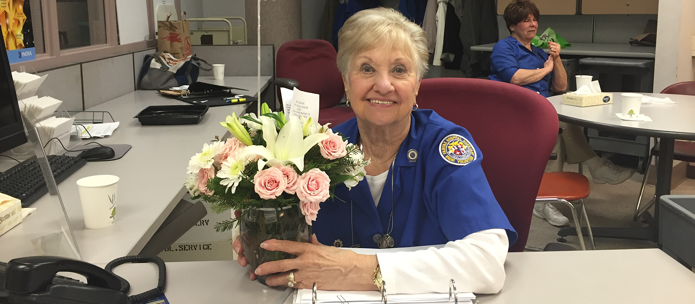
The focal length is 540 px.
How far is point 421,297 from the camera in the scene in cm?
92

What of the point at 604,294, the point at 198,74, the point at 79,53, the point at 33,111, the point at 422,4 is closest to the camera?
the point at 604,294

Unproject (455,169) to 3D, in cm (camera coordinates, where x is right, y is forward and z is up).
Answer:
(24, 117, -4)

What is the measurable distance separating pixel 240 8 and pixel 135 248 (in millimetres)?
5723

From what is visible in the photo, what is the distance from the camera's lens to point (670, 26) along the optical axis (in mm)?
3928

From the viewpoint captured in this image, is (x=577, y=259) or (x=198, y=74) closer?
(x=577, y=259)

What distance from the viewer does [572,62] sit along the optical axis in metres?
4.71

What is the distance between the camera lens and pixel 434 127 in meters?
1.32

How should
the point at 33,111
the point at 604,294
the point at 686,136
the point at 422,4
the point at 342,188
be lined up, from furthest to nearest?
the point at 422,4 > the point at 686,136 > the point at 33,111 > the point at 342,188 > the point at 604,294

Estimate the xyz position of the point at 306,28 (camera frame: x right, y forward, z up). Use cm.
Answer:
(-54, 709, 162)

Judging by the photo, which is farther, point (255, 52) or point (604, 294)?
point (255, 52)

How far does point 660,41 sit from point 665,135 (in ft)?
7.10

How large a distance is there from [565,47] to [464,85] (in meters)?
3.83

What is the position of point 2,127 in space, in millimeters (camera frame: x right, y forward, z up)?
(-832, 1299, 58)

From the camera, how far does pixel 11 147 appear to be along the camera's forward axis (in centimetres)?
133

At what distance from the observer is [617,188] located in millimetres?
3904

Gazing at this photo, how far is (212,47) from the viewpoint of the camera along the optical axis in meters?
4.21

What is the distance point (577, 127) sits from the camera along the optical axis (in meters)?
3.21

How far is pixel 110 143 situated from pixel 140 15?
81.9 inches

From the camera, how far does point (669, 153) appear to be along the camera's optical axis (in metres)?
2.63

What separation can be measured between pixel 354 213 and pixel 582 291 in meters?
0.56

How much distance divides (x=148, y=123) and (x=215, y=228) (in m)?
1.56

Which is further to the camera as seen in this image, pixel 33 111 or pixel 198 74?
pixel 198 74
